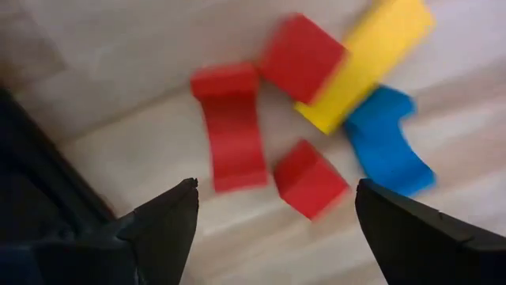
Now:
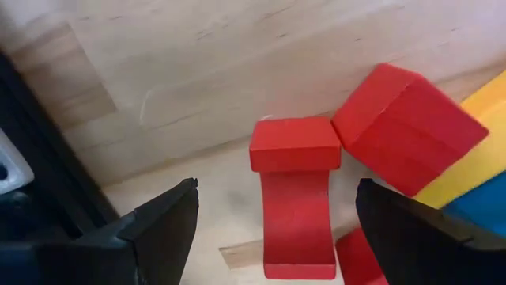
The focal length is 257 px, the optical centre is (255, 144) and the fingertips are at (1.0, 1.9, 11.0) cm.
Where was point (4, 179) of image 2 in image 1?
out of view
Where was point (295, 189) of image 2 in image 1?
[228, 114]
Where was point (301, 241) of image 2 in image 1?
[238, 155]
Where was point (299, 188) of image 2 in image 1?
[231, 113]
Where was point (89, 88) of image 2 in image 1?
[38, 48]
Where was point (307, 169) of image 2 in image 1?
[234, 91]
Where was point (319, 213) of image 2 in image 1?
[251, 129]
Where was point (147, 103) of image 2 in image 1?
[96, 60]
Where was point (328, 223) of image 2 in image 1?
[258, 137]
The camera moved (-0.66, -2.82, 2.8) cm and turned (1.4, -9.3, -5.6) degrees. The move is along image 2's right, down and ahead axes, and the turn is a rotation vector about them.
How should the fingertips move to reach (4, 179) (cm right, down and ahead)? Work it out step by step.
Same point in image 1: out of view, so can't triangulate
Depth ≈ 10.4 cm
Right of the camera = (x - centre x) × depth / focal length = (4 - 255) × 10.4 / 257 = -10.2 cm
Down from the camera = (y - centre y) × depth / focal length = (179 - 144) × 10.4 / 257 = 1.4 cm
Offset = (right, down, depth) - fingertips = (-10.2, 1.4, 10.4) - (1.0, 1.9, 11.0) = (-11.2, -0.5, -0.6) cm
If I closed now, would that point be between the fingertips? no
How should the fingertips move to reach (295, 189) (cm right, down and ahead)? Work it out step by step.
Same point in image 1: (228, 114)
Lens distortion: small
With the camera's turn undone = (228, 114) rotated by (-1.4, 9.3, 5.6) degrees = (273, 120)
Parallax in y = 120 - 189 = -69 px
Pixels from centre = 120 - 144 = -24 px
Depth = (focal length × move down - pixels from centre × move ahead) / parallax = (257 × (-2.82) - (-24) × 2.8) / (-69) = (-724.74 - (-67.2)) / (-69) = -657.54 / (-69) = 9.5 cm
Right of the camera = (x - centre x) × depth / focal length = (295 - 255) × 9.5 / 257 = 1.5 cm
Down from the camera = (y - centre y) × depth / focal length = (189 - 144) × 9.5 / 257 = 1.7 cm
Offset = (right, down, depth) - fingertips = (1.5, 1.7, 9.5) - (1.0, 1.9, 11.0) = (0.5, -0.2, -1.5) cm
If I closed now, would that point be between the fingertips? yes
